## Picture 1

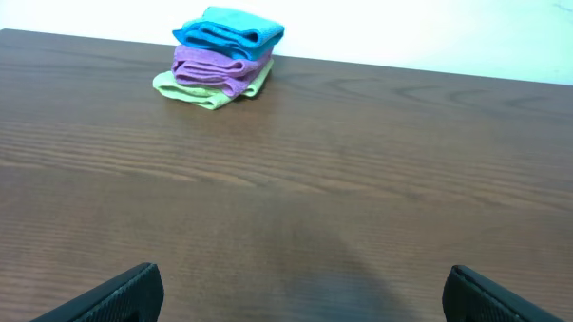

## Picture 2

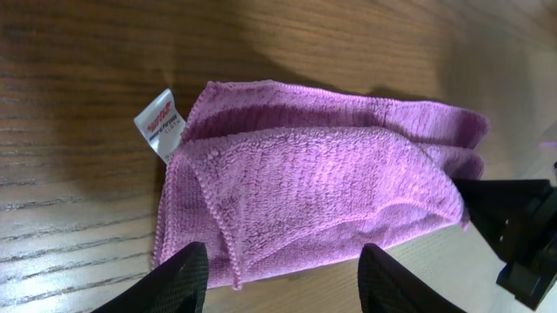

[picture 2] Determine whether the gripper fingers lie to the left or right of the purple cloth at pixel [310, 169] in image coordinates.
left
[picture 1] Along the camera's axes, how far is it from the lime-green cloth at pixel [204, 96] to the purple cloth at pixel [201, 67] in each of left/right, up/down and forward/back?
0.000 meters left, 0.035 meters up, 0.012 meters back
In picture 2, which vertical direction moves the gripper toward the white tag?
up
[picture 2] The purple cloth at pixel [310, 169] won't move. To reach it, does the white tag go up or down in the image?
down
